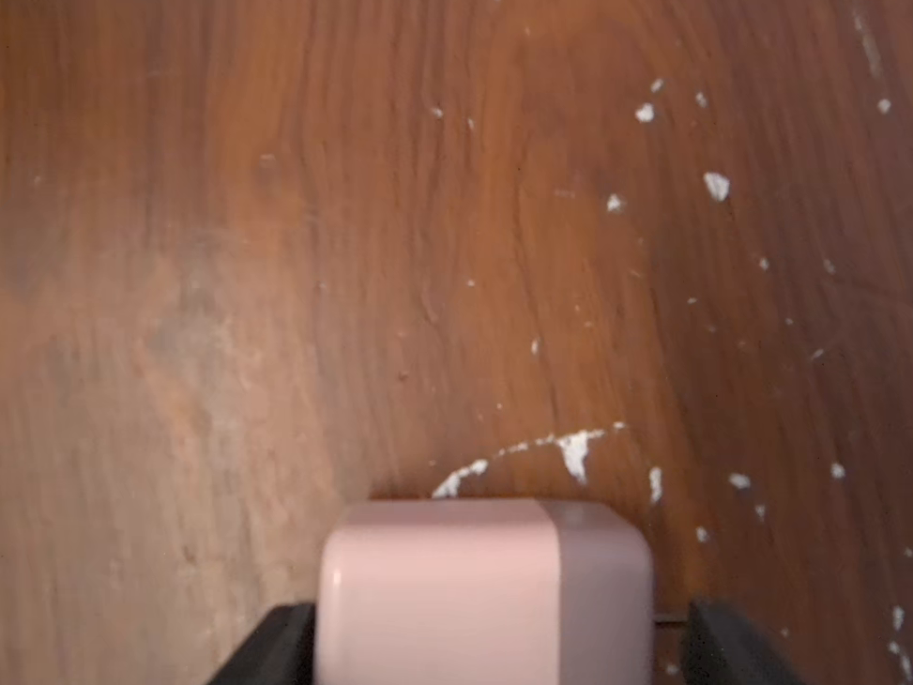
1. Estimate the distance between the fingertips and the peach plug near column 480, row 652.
2.2 centimeters.
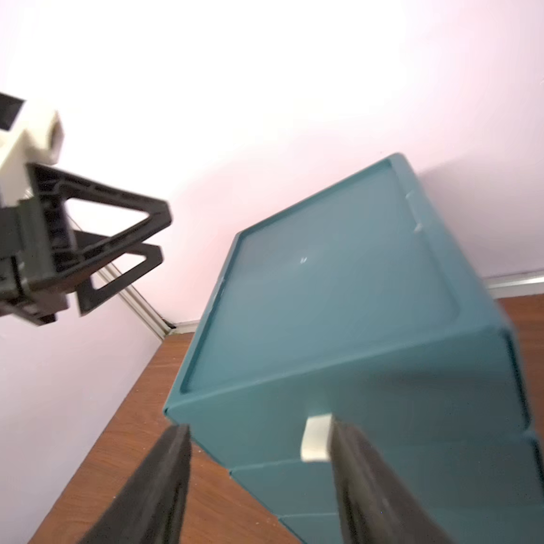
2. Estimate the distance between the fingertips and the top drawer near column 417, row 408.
9.6 centimeters.
